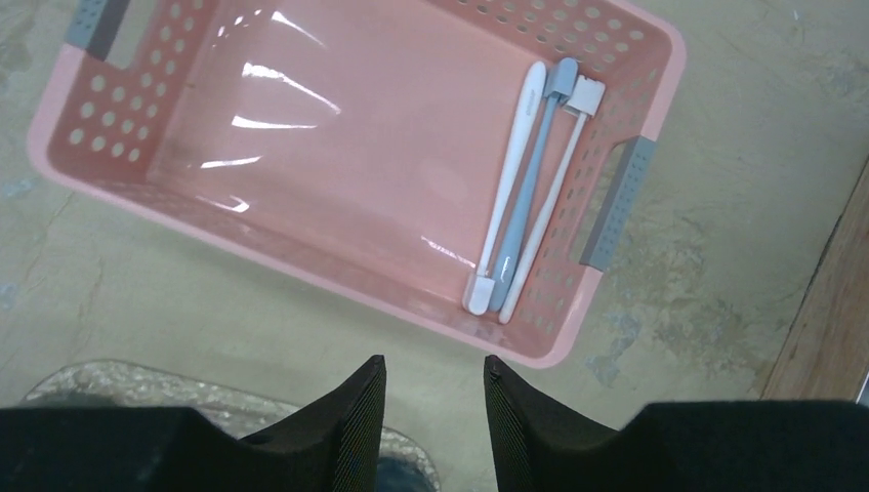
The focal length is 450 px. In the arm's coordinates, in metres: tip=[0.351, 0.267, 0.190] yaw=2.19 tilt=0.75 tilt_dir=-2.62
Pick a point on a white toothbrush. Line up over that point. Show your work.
White toothbrush: at (481, 284)
Going straight down, the gripper lands at: (419, 321)
Gap right in the image ≈ 0.045 m
Gap up in the image ≈ 0.016 m
Image right, in the arm's axes = (cos(yaw), sin(yaw)) = (cos(2.19), sin(2.19)) = (-0.580, 0.814)
Image up, in the arm's axes = (-sin(yaw), cos(yaw)) = (-0.814, -0.580)
Move = gap right × image right + gap up × image up = 0.045 × (-0.580, 0.814) + 0.016 × (-0.814, -0.580) = (-0.039, 0.027) m
New position = tip + move = (0.351, 0.267) + (-0.039, 0.027) = (0.312, 0.294) m
Distance to move = √((-0.039)² + 0.027²) = 0.047 m
Lined up before the move (within 0.02 m)? 0.047 ≥ 0.02, so no
